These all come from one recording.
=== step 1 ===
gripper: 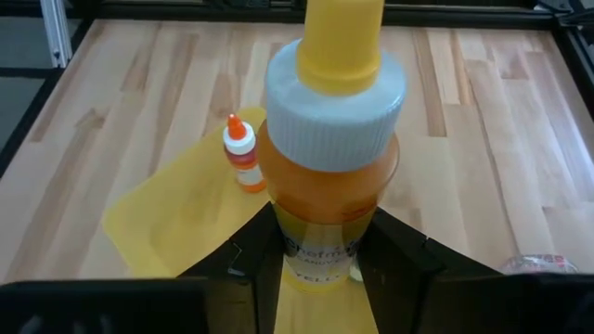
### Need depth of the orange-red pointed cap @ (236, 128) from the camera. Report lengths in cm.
~25 centimeters

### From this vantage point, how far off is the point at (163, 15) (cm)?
~48 centimeters

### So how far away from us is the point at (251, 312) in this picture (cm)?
~6 centimeters

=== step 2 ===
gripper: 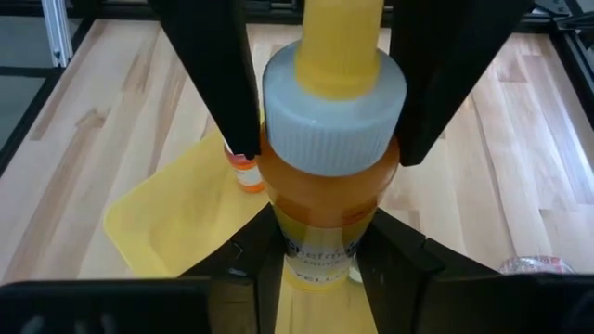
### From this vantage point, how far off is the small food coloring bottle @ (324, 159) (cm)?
~6 centimeters

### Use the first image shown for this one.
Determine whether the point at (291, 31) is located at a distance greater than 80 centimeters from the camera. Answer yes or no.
no

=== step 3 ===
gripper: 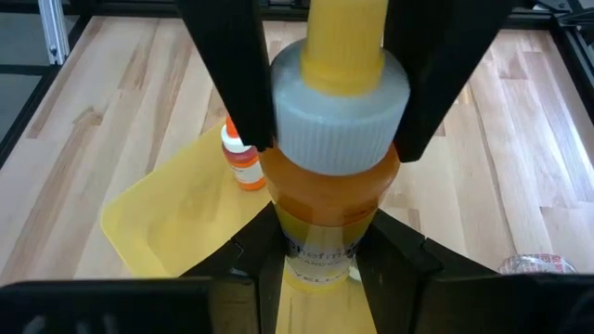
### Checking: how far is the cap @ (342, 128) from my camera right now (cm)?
~5 centimeters

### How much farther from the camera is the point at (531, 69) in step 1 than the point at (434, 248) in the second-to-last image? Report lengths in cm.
35 centimeters

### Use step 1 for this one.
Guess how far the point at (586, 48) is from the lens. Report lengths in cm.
~41 centimeters

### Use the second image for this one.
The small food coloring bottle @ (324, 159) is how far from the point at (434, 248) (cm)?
~4 centimeters

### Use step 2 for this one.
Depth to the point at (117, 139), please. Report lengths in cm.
~38 centimeters

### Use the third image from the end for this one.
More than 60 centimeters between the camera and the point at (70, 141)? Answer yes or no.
no

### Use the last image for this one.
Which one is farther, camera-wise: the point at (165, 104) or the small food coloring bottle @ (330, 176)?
the point at (165, 104)

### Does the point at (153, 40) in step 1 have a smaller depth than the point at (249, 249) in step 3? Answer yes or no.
no

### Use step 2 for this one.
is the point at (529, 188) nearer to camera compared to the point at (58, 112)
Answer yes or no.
yes

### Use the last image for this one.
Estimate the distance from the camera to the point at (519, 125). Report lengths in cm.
~38 centimeters

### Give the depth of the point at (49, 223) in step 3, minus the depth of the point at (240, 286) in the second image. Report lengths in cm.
28 centimeters

